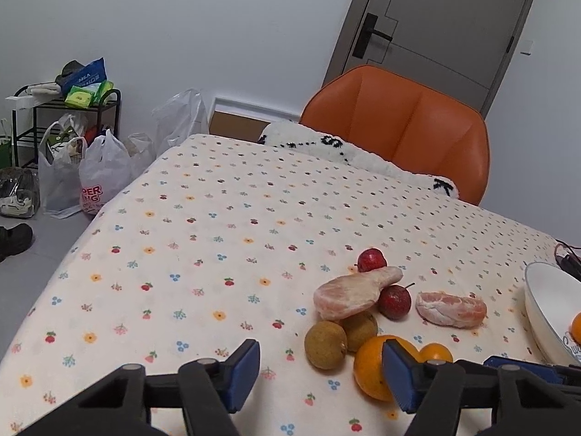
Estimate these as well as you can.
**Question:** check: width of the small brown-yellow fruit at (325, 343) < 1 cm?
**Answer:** no

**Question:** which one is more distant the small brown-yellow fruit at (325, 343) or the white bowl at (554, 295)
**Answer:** the white bowl

